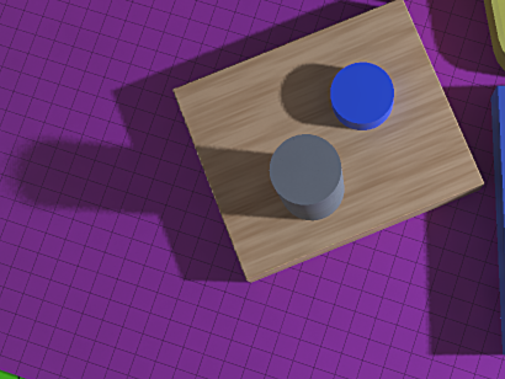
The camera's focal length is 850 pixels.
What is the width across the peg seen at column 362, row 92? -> 3 cm
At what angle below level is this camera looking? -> 77 degrees
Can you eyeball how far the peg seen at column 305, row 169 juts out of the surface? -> 5 cm
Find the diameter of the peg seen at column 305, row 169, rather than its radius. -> 3 cm
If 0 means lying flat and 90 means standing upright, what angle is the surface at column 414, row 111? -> 0 degrees
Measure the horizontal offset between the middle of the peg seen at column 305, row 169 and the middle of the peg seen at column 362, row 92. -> 5 cm
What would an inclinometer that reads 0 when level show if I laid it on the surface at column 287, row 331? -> 0 degrees
